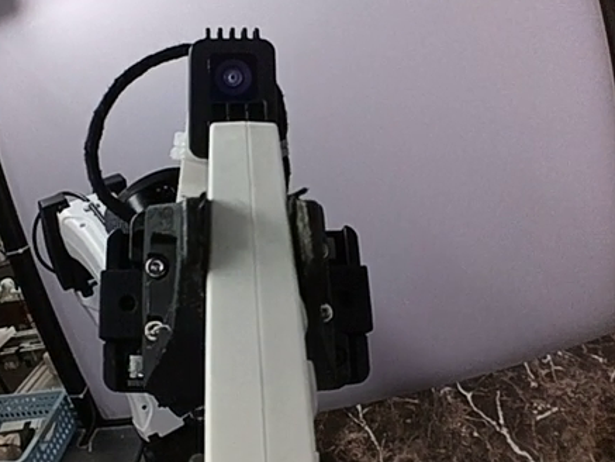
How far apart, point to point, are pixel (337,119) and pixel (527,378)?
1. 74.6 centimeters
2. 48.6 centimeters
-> 2.
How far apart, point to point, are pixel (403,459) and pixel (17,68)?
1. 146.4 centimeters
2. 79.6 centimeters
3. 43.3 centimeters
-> 2.
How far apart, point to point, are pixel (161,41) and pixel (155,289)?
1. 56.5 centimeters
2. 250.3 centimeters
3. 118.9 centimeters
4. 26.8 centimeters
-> 1.
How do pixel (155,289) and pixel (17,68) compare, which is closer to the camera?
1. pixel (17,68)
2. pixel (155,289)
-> 2.
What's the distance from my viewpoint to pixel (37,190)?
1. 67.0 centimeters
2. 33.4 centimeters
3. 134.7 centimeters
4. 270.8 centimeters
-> 1.
